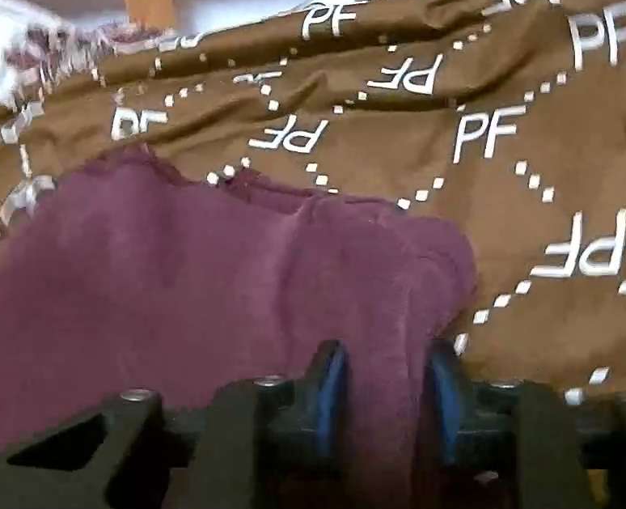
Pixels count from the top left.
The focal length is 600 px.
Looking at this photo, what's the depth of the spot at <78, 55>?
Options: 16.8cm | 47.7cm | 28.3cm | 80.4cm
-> 47.7cm
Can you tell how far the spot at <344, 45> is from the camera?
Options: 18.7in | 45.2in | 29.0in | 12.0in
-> 12.0in
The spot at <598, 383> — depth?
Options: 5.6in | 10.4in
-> 5.6in
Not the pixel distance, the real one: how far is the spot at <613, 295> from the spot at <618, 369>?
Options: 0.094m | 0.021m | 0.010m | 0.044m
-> 0.044m
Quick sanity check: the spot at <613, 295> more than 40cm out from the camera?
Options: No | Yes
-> No
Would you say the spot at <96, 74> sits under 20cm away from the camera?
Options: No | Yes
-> No
